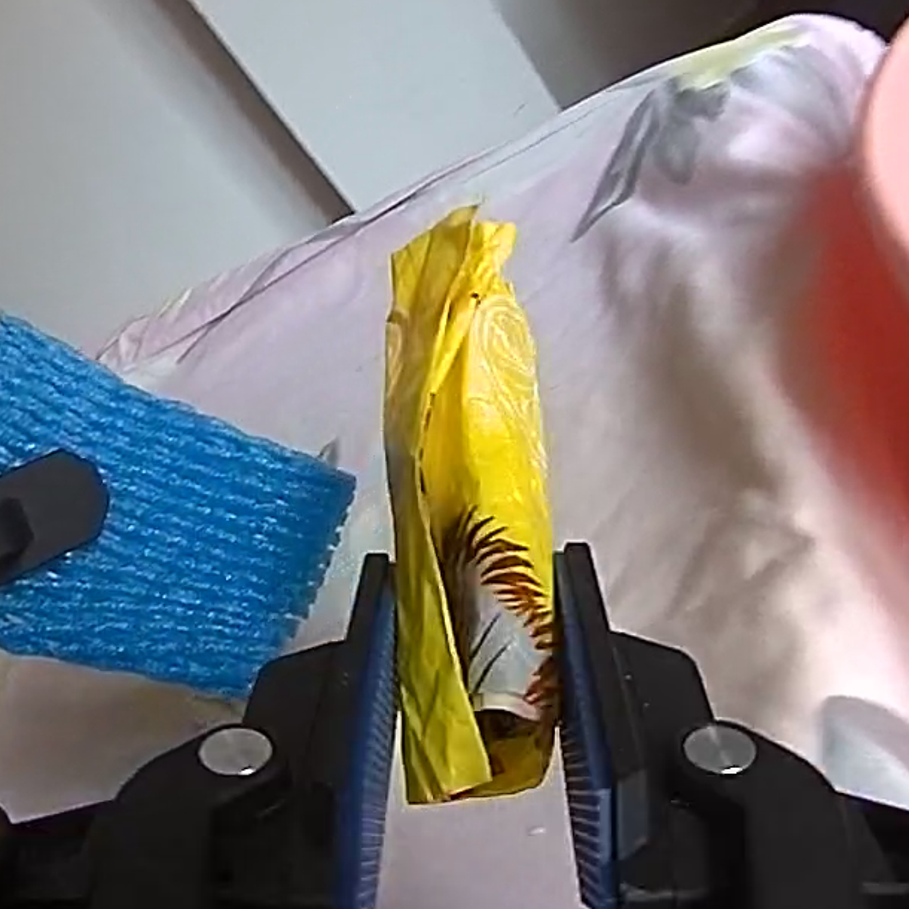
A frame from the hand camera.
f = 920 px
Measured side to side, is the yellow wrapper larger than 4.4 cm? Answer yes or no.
no
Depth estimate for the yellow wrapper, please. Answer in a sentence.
In this image, the depth of the yellow wrapper is roughly 11.8 cm.
